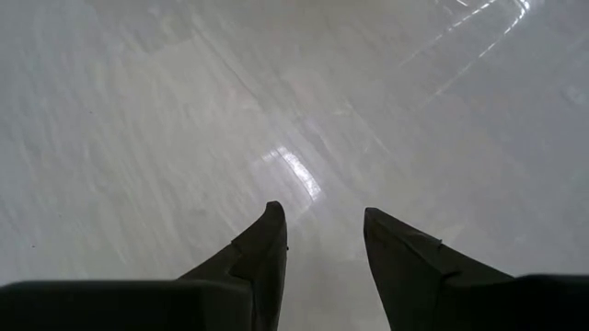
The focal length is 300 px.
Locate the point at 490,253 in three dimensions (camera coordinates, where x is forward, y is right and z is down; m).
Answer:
(0.167, 0.110, 0.049)

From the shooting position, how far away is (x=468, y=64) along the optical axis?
0.669ft

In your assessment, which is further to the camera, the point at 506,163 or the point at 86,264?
the point at 506,163

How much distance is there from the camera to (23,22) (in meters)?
0.180

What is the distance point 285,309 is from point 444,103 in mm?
160

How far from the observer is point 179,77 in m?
0.180

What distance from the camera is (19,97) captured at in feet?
0.548

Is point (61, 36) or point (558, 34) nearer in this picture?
point (61, 36)

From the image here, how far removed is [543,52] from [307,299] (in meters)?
0.240

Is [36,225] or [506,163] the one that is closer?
[36,225]

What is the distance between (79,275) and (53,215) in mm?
35

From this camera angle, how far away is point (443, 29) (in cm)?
21.0

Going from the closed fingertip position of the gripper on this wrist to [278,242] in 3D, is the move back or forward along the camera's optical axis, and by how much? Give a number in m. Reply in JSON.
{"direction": "back", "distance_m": 0.028}

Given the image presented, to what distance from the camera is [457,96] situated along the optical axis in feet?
0.641

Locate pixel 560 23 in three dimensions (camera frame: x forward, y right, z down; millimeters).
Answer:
(225, 201, -110)

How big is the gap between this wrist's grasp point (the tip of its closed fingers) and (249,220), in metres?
0.064

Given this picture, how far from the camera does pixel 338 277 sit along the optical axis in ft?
0.512

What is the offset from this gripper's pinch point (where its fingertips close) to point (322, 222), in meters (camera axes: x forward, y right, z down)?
(0.054, 0.002, 0.013)

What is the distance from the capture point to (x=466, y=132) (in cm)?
18.8

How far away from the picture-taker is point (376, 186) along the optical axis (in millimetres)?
172

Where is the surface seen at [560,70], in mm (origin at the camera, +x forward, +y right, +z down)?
(211, 189, -70)

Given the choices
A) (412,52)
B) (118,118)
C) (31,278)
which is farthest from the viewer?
(412,52)

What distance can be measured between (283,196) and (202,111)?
70mm

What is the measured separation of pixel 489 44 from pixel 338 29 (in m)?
0.111

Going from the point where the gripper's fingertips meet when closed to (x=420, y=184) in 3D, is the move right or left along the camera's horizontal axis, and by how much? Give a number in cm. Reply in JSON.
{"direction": "right", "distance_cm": 6.2}

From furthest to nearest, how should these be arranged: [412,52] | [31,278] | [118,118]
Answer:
[412,52]
[118,118]
[31,278]

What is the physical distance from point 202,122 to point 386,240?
0.428ft
